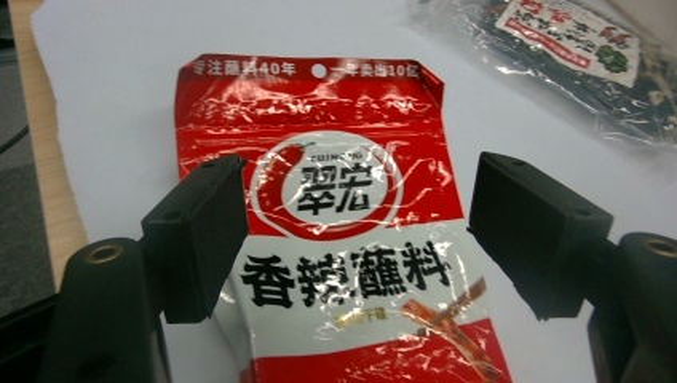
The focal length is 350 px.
Q1. Checking: how far is the spot at pixel (26, 190) from my camera right now? (Unit: cm)
A1. 96.5 cm, roughly.

Q2. depth of the spot at pixel (384, 235)
(Unit: cm)
A2. Depth: 19.2 cm.

Q3. How far off is the spot at pixel (473, 268) from whoever took this picture? (Unit: cm)
A3. Close to 19.4 cm.

Q4. From this vantage point, how far off is the spot at pixel (289, 174)? (Unit: cm)
A4. Estimated at 19.0 cm.

Q5. Estimate depth: the spot at pixel (384, 104). (Unit: cm)
A5. Close to 20.8 cm.

Q6. Out of the spot at pixel (574, 19) and the spot at pixel (342, 332), which is closer in?
A6. The spot at pixel (342, 332) is closest.

Q7. Please determine how far apart the spot at pixel (26, 190) and the spot at pixel (384, 235) are. (Unit: cm)
A7. I get 118.8 cm.

